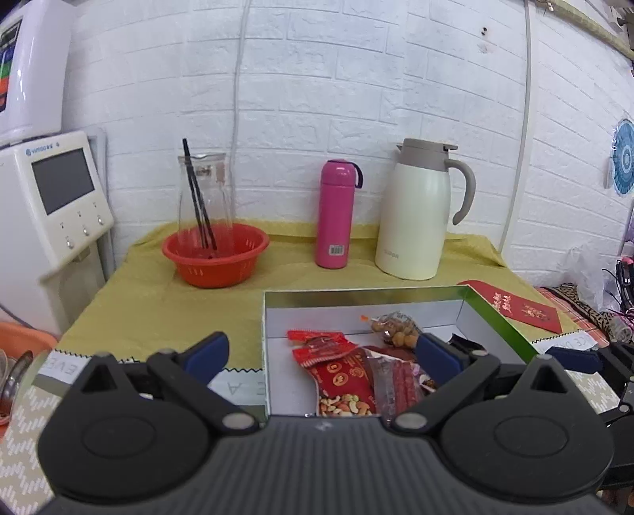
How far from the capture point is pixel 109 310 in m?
0.355

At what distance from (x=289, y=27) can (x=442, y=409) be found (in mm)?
618

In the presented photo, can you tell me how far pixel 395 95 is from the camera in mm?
515

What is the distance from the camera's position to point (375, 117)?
1.743 feet

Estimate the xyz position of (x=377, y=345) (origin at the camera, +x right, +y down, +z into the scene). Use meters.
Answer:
(0.061, 0.098, 0.340)

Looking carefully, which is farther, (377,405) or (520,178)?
(520,178)

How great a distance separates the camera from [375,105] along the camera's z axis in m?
0.521

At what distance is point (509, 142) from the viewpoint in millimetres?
583

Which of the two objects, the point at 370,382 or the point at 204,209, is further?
the point at 204,209

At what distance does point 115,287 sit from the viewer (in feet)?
1.354

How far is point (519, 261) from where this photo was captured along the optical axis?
2.412 feet

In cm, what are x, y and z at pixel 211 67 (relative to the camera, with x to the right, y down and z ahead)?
(-21.9, -37.5, 44.1)

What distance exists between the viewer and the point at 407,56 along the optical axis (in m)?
0.479

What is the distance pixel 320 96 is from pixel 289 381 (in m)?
0.491

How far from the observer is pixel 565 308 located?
2.019 ft

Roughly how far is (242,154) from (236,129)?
5.2 cm

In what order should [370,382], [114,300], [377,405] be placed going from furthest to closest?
[114,300], [370,382], [377,405]

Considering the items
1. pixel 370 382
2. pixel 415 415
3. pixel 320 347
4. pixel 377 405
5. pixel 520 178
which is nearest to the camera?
pixel 415 415

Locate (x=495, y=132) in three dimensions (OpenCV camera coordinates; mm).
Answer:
(404, -312, 569)

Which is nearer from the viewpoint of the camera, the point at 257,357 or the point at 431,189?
the point at 257,357

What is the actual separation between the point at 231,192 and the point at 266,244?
15.9 cm

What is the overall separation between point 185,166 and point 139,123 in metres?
0.231

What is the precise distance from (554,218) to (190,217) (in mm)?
950
